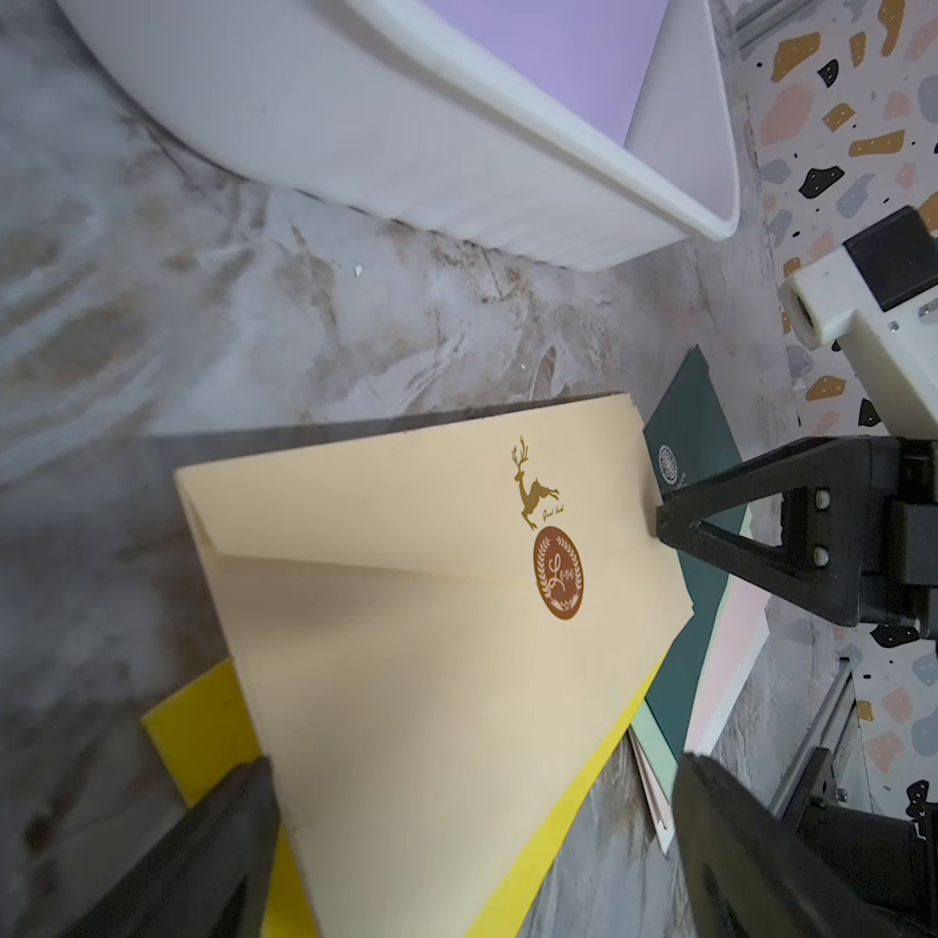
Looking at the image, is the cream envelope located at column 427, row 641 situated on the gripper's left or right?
left
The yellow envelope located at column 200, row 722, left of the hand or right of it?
left
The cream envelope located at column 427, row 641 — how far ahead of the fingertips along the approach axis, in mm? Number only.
41
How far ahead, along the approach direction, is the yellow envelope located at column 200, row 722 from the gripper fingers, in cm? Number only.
0.9
